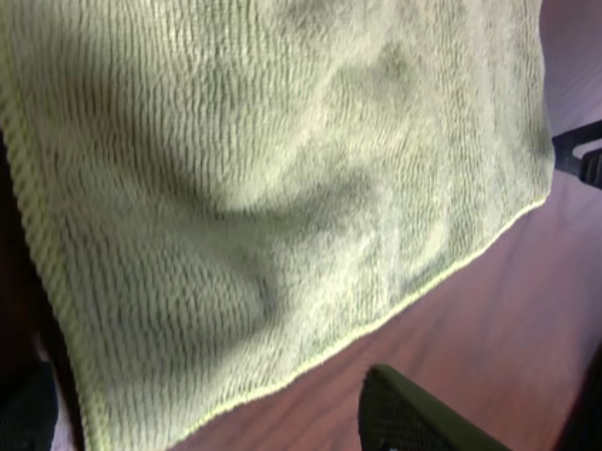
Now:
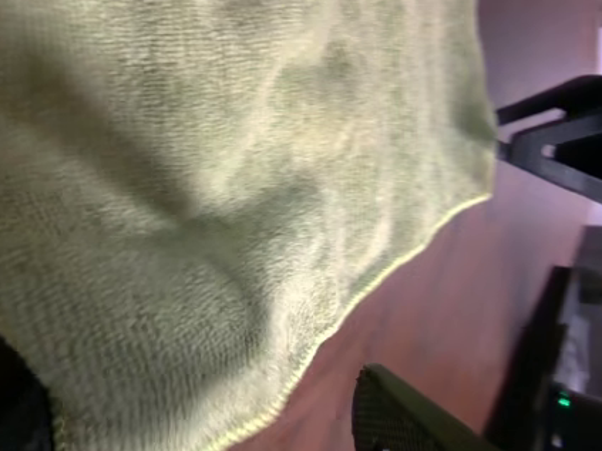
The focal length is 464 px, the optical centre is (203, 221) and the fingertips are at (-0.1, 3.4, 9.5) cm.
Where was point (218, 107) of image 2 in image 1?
[278, 104]
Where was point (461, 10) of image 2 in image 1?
[525, 12]
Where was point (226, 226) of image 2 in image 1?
[277, 218]
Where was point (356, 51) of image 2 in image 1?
[413, 52]
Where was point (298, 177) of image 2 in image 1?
[352, 174]
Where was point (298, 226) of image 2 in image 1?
[348, 223]
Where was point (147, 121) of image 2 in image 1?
[209, 116]
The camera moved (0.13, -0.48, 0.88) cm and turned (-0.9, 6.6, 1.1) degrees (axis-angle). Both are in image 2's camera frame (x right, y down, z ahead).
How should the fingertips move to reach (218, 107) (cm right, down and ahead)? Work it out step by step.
Match in image 1: (278, 104)
Lens distortion: small
With the camera's turn undone = (278, 104) rotated by (0.9, -6.6, -1.1) degrees = (222, 97)
Parallax in y = 97 - 107 = -10 px
Pixels from centre = 97 - 221 = -124 px
Depth = (focal length * move down - pixels from centre * move ahead) / parallax = (464 * (-0.48) - (-124) * 0.88) / (-10) = (-222.72 - (-109.12)) / (-10) = -113.6 / (-10) = 11.4 cm
Right of the camera = (x - centre x) * depth / focal length = (218 - 203) * 11.4 / 464 = 0.4 cm
Down from the camera = (y - centre y) * depth / focal length = (107 - 221) * 11.4 / 464 = -2.8 cm
Offset = (right, down, depth) - fingertips = (0.4, -2.8, 11.4) - (-0.1, 3.4, 9.5) = (0.5, -6.2, 1.9) cm
Between the fingers? no
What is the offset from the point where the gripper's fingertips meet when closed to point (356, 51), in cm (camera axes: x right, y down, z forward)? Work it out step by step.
Match in image 1: (413, 52)
Lens distortion: small
With the camera's turn undone = (413, 52) rotated by (0.9, -6.6, -1.1) degrees = (349, 48)
Parallax in x = 349 - 356 = -7 px, too small to triangulate
Depth ~ 16.8 cm
Right of the camera = (x - centre x) * depth / focal length = (356 - 203) * 16.8 / 464 = 5.5 cm
Down from the camera = (y - centre y) * depth / focal length = (51 - 221) * 16.8 / 464 = -6.2 cm
Offset = (right, down, depth) - fingertips = (5.5, -6.2, 16.8) - (-0.1, 3.4, 9.5) = (5.6, -9.6, 7.3) cm
Between the fingers? no
